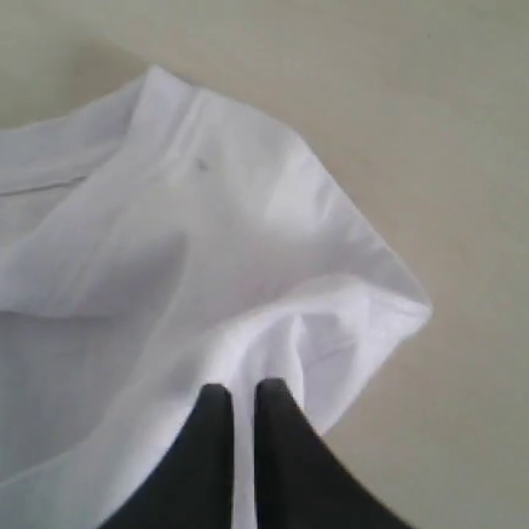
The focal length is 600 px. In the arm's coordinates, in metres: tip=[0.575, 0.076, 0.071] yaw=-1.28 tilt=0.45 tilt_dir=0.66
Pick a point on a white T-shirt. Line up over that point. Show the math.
White T-shirt: at (95, 263)
Spot straight below the gripper: (278, 390)
Offset right in the image ≈ -0.057 m
Offset up in the image ≈ 0.038 m
Image right, in the arm's axes = (cos(yaw), sin(yaw)) = (cos(-1.28), sin(-1.28)) = (0.287, -0.958)
Image up, in the arm's axes = (-sin(yaw), cos(yaw)) = (0.958, 0.287)
Move = offset right × image right + offset up × image up = -0.057 × (0.287, -0.958) + 0.038 × (0.958, 0.287) = (0.020, 0.066) m
Target = tip + move = (0.575, 0.076) + (0.020, 0.066) = (0.595, 0.142) m
Distance to move = √(0.020² + 0.066²) = 0.069 m
Lined up before the move (within 0.02 m)? 0.069 ≥ 0.02, so no
